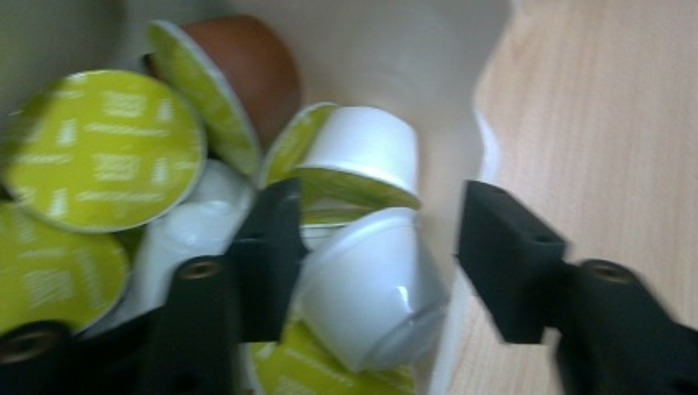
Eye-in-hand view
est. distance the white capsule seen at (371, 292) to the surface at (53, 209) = 3.8 in
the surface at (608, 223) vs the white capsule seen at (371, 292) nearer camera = the white capsule seen at (371, 292)
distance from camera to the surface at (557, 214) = 7.4 in
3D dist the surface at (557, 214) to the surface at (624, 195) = 1.6 in
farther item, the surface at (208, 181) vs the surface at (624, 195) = the surface at (624, 195)
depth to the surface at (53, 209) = 4.2 in
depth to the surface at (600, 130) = 7.9 in
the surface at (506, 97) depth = 8.1 in
